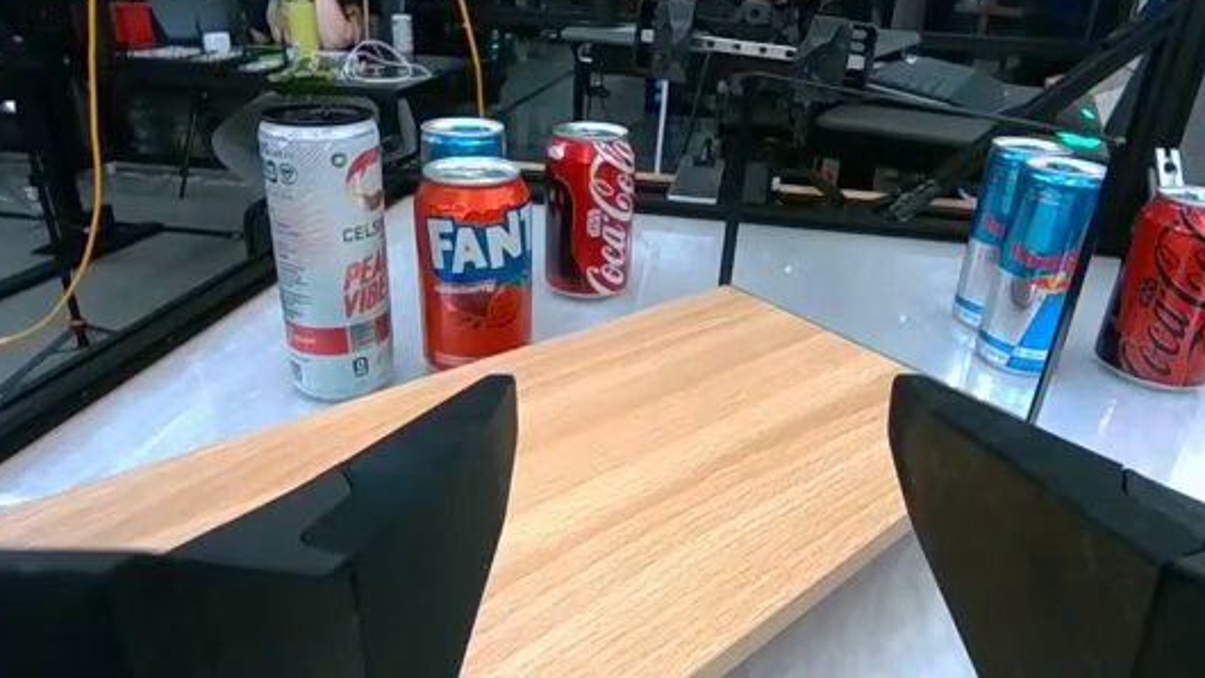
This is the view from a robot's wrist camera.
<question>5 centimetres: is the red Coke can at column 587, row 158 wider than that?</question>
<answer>Yes</answer>
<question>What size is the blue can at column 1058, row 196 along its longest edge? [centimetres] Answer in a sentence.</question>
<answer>I'd say 13.9 centimetres.</answer>
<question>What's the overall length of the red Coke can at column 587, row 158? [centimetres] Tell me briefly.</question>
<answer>Around 12.8 centimetres, longest side.</answer>
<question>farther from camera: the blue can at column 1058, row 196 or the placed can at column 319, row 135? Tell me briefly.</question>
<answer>The blue can, I'd say.</answer>
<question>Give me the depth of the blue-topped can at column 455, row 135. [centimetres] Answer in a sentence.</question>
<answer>I'd estimate 44.9 centimetres.</answer>
